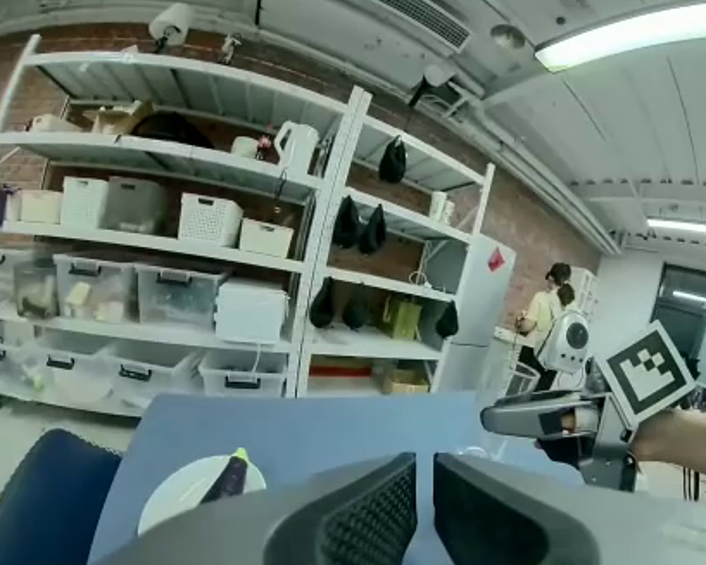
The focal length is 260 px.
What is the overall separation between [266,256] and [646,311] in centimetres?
511.6

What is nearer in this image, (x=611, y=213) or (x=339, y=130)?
(x=339, y=130)

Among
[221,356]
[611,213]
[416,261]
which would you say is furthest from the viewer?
[611,213]

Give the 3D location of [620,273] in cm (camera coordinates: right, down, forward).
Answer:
(442.2, -36.8, 300.4)

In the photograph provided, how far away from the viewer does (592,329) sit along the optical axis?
10.597 ft

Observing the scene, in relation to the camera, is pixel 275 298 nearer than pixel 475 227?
Yes

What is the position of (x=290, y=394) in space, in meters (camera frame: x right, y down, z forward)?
(-0.358, 0.593, 1.360)

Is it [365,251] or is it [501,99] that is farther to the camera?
[501,99]

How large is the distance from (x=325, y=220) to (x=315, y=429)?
1.09 meters

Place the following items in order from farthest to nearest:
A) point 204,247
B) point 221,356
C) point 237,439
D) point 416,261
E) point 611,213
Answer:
point 611,213, point 416,261, point 221,356, point 204,247, point 237,439

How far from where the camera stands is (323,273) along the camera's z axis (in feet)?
4.47

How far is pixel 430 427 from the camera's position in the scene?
445mm

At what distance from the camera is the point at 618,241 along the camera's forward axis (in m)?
2.96

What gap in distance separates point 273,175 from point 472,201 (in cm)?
188.6

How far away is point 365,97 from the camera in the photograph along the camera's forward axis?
129.9 centimetres

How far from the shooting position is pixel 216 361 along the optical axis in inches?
51.67

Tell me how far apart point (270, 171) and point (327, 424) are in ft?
3.78

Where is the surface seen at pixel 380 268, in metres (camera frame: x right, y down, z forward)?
(0.217, -0.114, 2.113)

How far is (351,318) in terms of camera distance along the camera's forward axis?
1.38 metres

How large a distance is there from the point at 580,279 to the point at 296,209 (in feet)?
12.15

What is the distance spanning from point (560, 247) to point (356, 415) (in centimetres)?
380.0

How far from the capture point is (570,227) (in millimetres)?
2954

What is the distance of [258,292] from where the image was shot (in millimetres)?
1212
